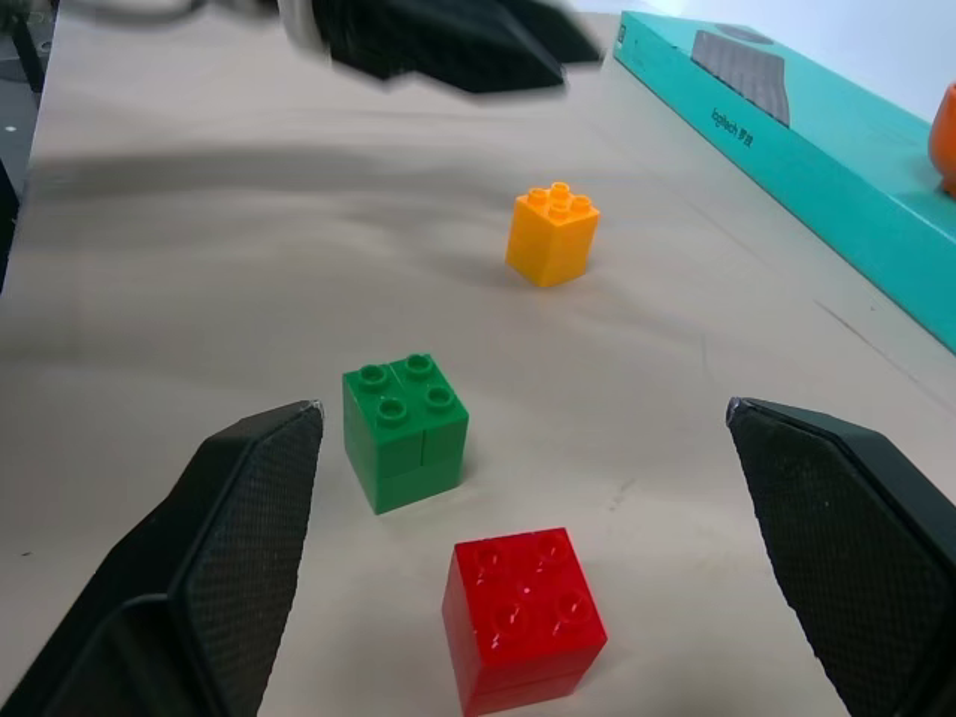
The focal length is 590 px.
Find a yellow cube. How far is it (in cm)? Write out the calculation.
Pixel: (551, 233)
Edge pixels: (536, 283), (565, 183)
Apparent span = √((565 − 536)² + (283 − 183)²) = 104 px
Actual span ≈ 5.1 cm
Depth = focal length × actual span / apparent span = 590 × 5.1 / 104 = 28.9 cm
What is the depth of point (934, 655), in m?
0.061
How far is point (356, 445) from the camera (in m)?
0.183
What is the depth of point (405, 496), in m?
0.182
